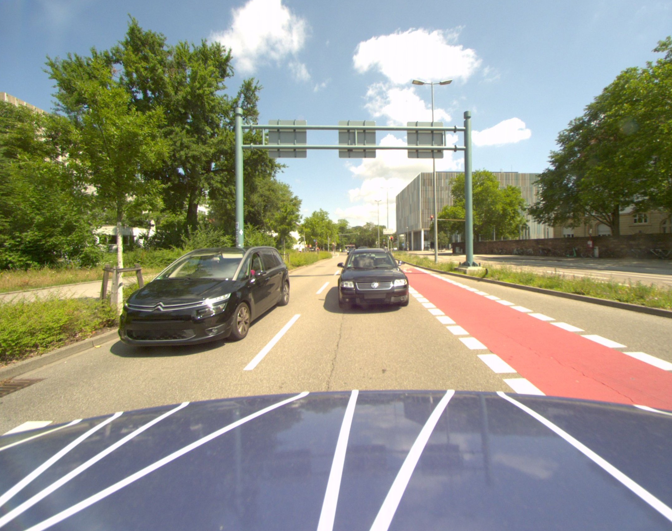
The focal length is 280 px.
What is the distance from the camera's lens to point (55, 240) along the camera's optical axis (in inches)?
519

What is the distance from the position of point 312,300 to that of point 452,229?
4738 cm

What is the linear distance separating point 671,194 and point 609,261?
24.1 ft

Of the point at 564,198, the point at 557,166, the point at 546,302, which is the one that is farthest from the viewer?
the point at 557,166

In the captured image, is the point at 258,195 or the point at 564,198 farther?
the point at 258,195

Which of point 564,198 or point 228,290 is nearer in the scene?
point 228,290

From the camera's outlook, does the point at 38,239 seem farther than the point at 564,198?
No

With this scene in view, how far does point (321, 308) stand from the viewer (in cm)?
783

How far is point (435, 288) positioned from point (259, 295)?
6.60 meters

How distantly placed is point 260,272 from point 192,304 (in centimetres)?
273

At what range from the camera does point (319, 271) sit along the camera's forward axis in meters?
19.5

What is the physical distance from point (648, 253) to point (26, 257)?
4236 cm

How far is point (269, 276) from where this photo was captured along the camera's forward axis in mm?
6697

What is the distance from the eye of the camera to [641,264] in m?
19.1

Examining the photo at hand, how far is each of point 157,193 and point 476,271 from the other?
471 inches

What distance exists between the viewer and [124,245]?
3353 cm

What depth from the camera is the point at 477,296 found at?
27.3 ft

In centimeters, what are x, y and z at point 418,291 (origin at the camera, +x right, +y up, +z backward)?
(293, -89, -977)

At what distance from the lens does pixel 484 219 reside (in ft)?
160

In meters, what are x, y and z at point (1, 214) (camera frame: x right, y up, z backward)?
(-14.74, 2.30, -13.53)

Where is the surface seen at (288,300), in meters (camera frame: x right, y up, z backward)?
(-1.31, -0.97, -8.18)

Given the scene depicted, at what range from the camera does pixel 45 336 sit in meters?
4.68

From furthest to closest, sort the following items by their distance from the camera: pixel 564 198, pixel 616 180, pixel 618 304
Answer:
pixel 564 198
pixel 616 180
pixel 618 304
